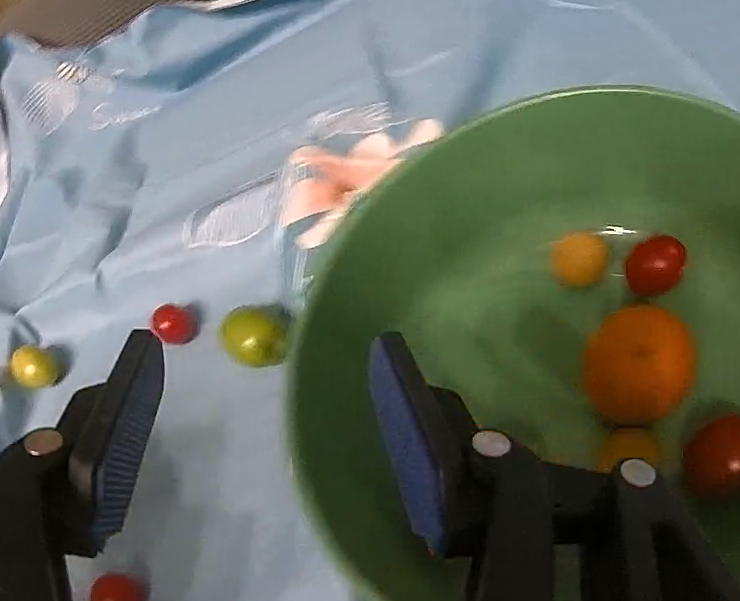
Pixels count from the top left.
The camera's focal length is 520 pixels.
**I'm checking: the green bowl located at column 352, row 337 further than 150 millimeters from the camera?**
yes

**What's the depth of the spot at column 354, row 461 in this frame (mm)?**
181

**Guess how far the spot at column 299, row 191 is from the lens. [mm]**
298

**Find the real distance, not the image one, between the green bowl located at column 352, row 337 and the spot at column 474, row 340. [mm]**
64

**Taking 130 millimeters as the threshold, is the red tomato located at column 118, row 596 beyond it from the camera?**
yes

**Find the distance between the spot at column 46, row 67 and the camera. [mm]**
487

